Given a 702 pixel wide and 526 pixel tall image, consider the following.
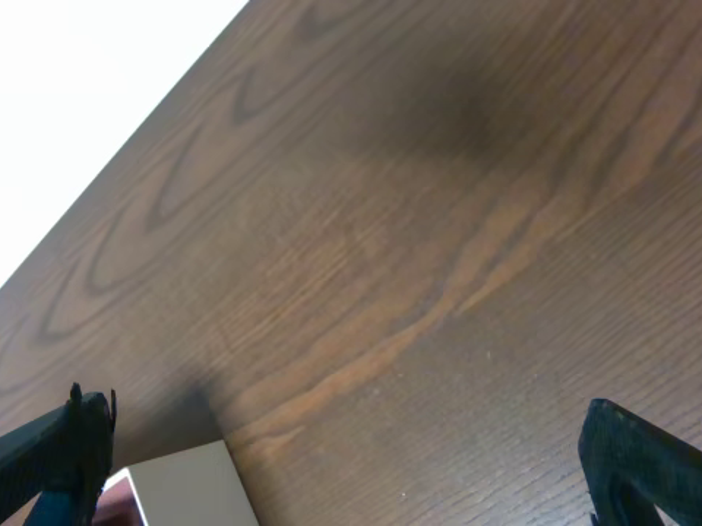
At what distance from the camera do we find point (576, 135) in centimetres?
28.9

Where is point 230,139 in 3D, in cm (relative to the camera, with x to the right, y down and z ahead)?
(-10.8, -11.1, 42.2)

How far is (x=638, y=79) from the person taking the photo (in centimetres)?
27.7

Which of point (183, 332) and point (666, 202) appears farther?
point (183, 332)

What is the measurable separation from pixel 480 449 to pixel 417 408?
0.149 ft

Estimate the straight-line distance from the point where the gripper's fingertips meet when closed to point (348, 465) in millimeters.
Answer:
254

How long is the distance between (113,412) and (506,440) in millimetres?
355

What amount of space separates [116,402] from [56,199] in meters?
0.229

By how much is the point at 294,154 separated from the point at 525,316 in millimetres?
218

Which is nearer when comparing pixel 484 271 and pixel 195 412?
pixel 484 271

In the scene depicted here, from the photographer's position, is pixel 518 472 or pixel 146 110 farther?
pixel 146 110

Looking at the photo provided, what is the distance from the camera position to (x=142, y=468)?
0.304 meters

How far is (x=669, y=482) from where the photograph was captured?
7.0cm

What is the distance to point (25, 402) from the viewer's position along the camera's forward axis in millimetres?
507

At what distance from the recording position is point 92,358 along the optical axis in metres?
0.466

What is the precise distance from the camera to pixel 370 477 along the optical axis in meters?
0.318

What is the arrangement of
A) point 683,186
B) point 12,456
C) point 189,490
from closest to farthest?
1. point 12,456
2. point 683,186
3. point 189,490

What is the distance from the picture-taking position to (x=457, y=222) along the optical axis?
1.037 ft

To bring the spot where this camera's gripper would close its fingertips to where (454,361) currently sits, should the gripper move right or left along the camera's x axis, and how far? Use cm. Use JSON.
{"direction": "right", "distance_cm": 6.7}

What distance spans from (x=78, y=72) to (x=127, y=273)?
0.186m

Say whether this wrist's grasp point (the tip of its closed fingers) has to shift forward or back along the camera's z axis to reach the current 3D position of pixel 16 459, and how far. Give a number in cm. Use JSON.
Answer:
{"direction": "back", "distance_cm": 2.3}

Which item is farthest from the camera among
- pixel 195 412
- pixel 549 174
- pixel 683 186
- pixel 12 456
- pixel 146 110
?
pixel 146 110

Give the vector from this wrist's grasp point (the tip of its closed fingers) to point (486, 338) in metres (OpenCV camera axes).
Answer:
(0.086, 0.012, 0.202)

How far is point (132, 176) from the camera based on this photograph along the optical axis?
1.565ft

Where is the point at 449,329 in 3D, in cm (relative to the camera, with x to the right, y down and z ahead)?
(6.4, 4.3, 30.8)

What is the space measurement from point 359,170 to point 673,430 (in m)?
0.251

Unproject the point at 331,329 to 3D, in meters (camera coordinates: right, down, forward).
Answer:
(-0.015, 0.049, 0.348)
